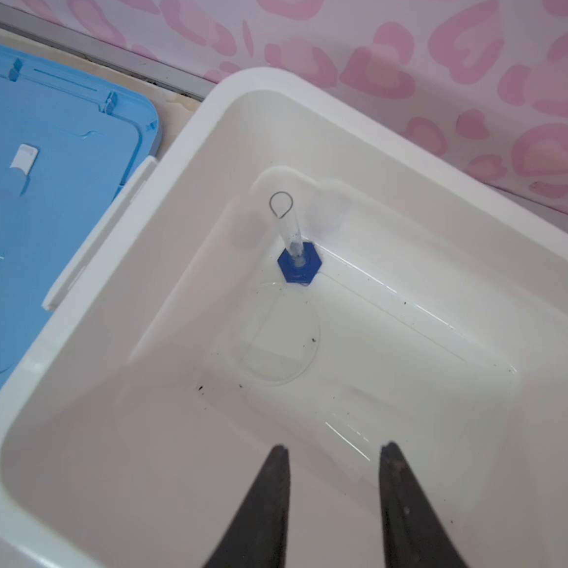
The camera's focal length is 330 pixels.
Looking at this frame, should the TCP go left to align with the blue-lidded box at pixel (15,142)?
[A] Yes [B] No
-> A
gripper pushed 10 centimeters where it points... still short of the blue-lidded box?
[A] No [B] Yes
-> B
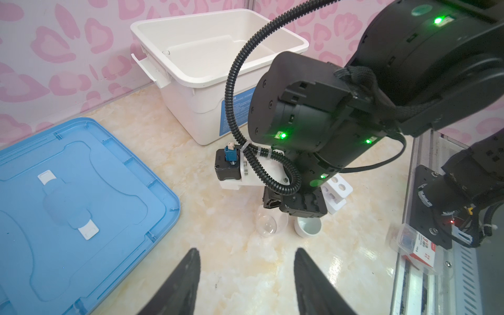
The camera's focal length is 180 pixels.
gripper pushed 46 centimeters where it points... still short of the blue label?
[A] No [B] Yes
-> A
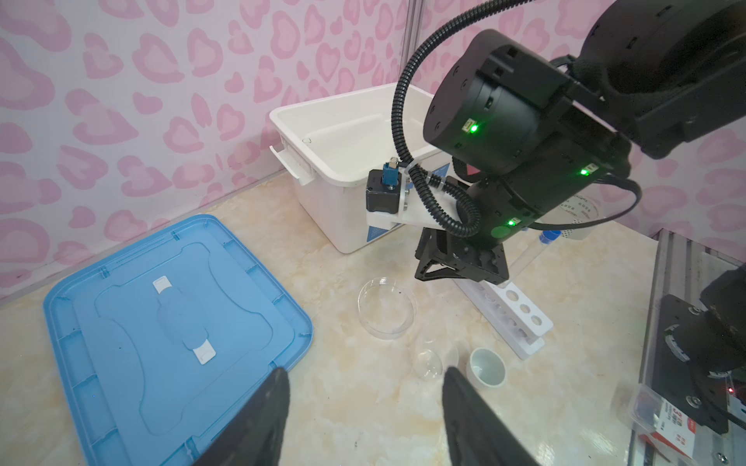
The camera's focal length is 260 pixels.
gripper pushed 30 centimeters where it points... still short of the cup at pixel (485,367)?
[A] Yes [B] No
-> B
